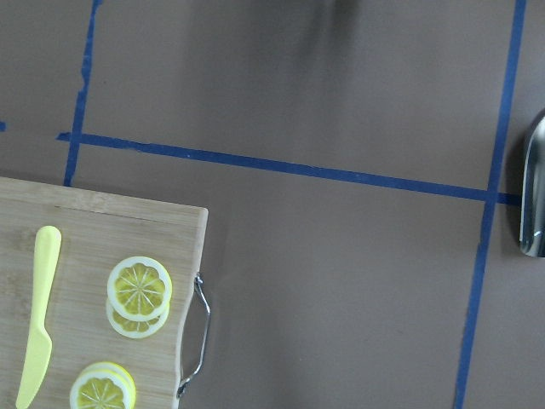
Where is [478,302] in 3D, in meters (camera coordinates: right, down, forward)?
(0.191, 0.093, 0.367)

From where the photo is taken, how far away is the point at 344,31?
0.374 meters

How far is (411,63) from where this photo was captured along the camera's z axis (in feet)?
1.219

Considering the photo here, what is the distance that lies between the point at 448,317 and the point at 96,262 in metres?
0.332

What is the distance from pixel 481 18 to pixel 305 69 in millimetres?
172

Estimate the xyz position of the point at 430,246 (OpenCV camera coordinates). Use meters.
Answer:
(0.147, 0.041, 0.369)

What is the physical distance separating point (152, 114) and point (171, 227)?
0.367 feet

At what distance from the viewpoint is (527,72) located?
367 millimetres

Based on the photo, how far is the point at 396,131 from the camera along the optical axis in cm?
37.1

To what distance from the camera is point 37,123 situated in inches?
15.18

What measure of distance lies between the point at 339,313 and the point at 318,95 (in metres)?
0.208

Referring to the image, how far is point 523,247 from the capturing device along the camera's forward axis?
0.360 meters

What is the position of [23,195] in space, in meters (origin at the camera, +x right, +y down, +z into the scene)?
(-0.235, -0.007, 0.370)

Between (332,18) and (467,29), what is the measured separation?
0.418 feet

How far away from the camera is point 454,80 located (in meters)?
0.370

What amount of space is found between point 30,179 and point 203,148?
17.4 centimetres

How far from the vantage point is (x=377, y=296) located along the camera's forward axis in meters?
0.371

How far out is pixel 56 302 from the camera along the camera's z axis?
1.202ft
